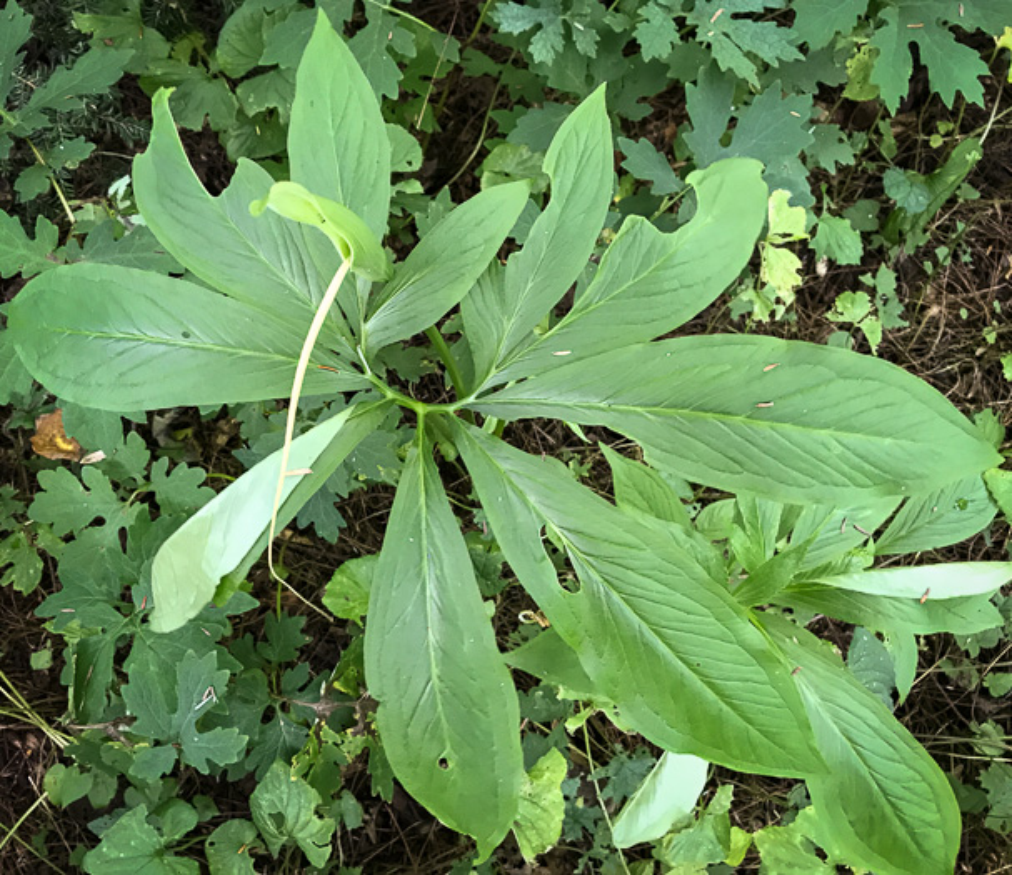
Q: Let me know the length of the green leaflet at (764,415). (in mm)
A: 152
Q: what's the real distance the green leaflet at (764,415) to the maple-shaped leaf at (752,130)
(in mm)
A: 217
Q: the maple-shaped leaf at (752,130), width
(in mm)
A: 48
